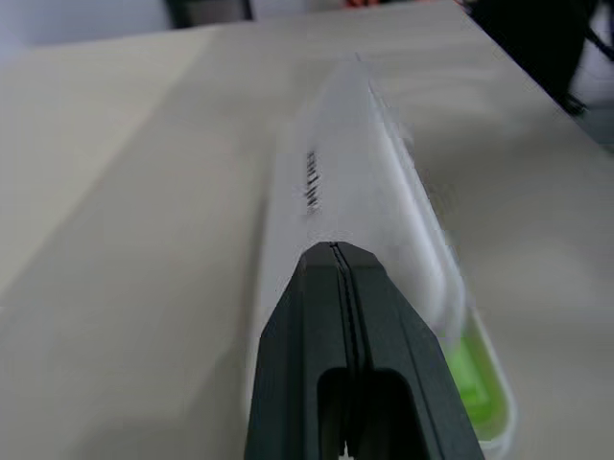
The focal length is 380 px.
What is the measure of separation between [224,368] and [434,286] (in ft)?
0.331

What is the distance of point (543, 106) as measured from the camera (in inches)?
12.26

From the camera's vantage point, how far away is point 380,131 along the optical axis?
0.461ft

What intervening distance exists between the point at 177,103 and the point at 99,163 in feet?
0.402

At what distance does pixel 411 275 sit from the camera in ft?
0.308

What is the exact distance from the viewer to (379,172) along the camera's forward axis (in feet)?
0.416

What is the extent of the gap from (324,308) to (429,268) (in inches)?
1.50

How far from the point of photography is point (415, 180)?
118 mm

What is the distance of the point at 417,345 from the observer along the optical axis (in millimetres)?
64

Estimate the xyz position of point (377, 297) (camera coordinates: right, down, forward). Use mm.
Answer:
(13, 12, 70)

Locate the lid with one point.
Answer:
(336,172)

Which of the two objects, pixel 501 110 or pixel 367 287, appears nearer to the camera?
pixel 367 287

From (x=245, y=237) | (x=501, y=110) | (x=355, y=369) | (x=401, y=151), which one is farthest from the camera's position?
(x=501, y=110)

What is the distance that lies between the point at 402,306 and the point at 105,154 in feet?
1.093

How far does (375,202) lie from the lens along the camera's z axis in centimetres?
11.9

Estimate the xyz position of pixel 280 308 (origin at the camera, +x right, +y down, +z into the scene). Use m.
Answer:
(-0.005, 0.014, 0.070)

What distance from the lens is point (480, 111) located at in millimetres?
313

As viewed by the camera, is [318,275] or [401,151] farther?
[401,151]
